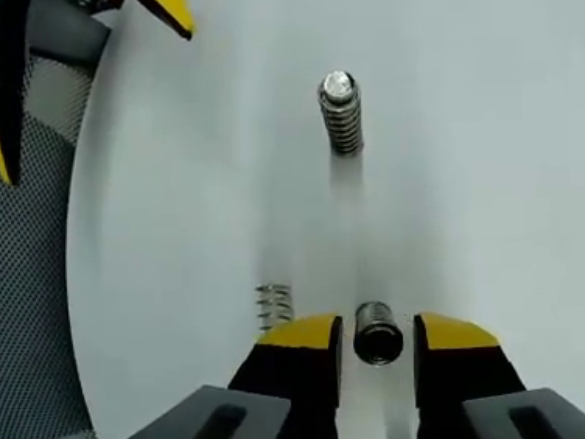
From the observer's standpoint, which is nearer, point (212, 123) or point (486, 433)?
point (486, 433)

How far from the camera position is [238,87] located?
183 mm

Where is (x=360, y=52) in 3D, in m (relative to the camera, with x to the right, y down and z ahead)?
(0.037, -0.097, 0.172)

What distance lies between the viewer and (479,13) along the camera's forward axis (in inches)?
6.32

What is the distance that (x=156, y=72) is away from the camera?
0.20 m

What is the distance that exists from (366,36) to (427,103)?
0.06m

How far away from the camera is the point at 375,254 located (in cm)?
15.2

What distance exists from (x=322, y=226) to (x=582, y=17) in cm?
25.5

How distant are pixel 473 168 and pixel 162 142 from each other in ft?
0.58

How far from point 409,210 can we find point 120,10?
29.6cm

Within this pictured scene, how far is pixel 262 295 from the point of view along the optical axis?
0.16 m

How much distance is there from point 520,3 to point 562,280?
7.64 inches

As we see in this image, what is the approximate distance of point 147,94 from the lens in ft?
0.65

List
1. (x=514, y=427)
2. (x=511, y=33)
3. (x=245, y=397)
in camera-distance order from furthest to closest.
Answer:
(x=511, y=33) → (x=245, y=397) → (x=514, y=427)

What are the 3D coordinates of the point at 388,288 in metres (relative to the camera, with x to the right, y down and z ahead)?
(0.044, 0.033, 0.149)

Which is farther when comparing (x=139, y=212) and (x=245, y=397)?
(x=139, y=212)

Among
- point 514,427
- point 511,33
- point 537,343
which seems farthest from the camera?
point 511,33

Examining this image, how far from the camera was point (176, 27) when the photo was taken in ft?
0.37

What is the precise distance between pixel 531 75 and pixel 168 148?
22.6 centimetres

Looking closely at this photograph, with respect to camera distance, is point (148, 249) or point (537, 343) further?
point (148, 249)

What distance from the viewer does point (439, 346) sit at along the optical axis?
3.30 inches

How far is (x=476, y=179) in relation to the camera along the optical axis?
147mm

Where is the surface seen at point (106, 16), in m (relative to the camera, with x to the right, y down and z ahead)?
(-0.190, -0.176, 0.233)
